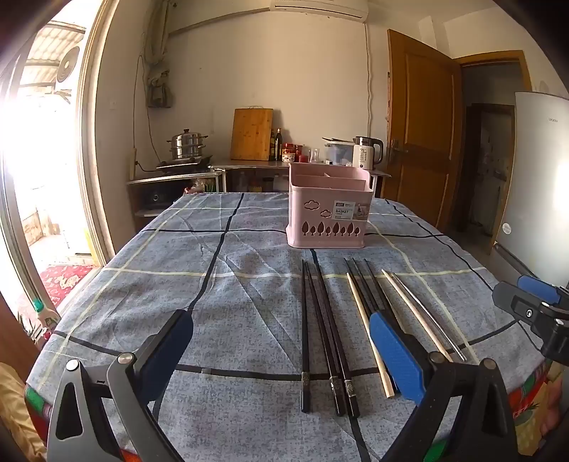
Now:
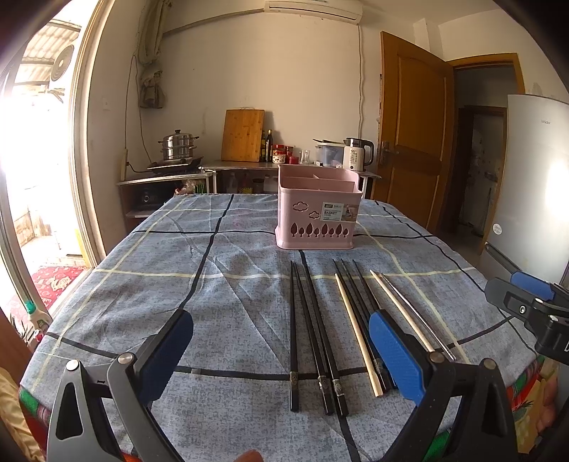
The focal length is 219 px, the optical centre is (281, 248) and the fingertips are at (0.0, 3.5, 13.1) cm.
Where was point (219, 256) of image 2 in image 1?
[229, 255]
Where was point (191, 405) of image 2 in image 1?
[200, 405]
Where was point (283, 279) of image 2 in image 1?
[295, 278]
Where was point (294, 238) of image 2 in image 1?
[305, 237]
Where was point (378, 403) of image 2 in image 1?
[389, 404]
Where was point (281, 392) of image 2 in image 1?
[292, 393]
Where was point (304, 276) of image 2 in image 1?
[316, 275]
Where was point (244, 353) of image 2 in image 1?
[255, 352]
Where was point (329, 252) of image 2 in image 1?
[340, 251]
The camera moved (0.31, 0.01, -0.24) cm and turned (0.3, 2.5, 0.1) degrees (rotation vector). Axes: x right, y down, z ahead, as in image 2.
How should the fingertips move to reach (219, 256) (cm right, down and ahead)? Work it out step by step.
Match in image 1: (229, 255)
Lens distortion: small
With the camera's turn undone = (229, 255) rotated by (-0.3, -2.5, -0.1) degrees = (219, 256)
Disparity in x = 219 - 219 = 0 px, too small to triangulate
Depth: about 34.9 cm
Right of the camera: about -10.3 cm
Down from the camera: about 1.3 cm
From the fingertips = (right, down, depth) - fingertips = (-10.3, 1.3, 34.9) - (0.0, 3.5, 13.1) = (-10.3, -2.2, 21.8) cm
Between the fingers? no
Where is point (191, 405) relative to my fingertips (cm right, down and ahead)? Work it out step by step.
Match in image 1: (200, 405)
Lens distortion: too large to triangulate
Depth: about 13.6 cm
Right of the camera: about -7.6 cm
Down from the camera: about 13.0 cm
From the fingertips = (right, down, depth) - fingertips = (-7.6, 13.0, 13.6) - (0.0, 3.5, 13.1) = (-7.6, 9.5, 0.5) cm
Between the fingers? no
